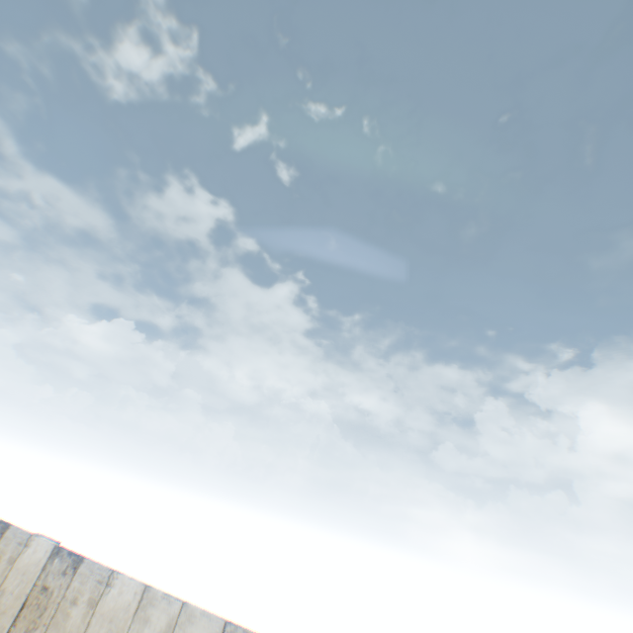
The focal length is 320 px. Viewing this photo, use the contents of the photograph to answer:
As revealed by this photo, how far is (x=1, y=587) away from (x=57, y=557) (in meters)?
1.82

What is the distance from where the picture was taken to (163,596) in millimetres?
7547

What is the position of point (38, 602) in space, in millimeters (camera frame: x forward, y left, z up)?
(8414, 7402, -7612)

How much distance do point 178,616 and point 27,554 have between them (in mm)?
5835

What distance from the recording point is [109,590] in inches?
316

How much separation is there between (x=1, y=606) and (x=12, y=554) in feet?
4.20

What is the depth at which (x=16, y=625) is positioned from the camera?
8250mm

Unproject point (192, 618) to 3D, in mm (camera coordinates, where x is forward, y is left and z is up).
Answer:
(7105, 2787, -6784)

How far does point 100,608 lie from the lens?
25.7 ft

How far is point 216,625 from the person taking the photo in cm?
689

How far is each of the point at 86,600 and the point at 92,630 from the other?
717mm

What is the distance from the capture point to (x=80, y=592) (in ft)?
27.0

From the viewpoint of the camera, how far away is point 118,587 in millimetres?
7996

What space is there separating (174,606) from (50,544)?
4921 mm

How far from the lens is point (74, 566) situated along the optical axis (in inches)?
342

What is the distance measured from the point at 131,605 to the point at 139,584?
414mm

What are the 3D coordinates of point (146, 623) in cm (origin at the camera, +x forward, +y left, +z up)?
(733, 393, -711)

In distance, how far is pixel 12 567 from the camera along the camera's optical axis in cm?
927
